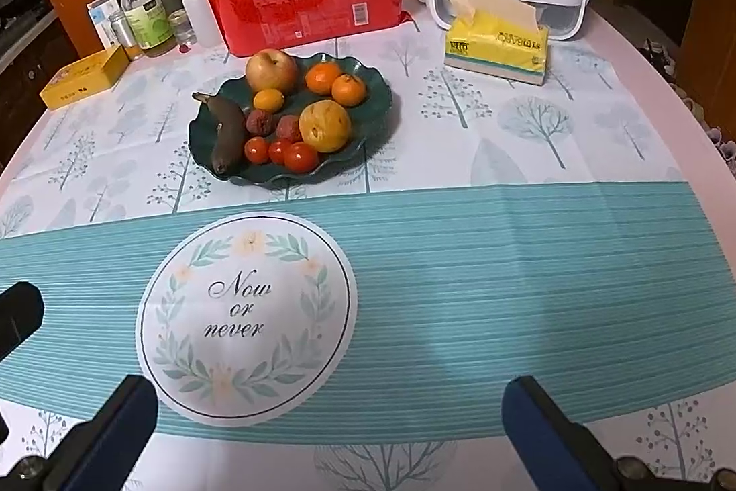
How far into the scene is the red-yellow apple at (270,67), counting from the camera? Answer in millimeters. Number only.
457
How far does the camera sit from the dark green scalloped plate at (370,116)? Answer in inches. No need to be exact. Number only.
17
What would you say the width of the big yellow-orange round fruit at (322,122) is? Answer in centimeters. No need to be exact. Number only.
5
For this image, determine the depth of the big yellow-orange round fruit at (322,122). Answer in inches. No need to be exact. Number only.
15
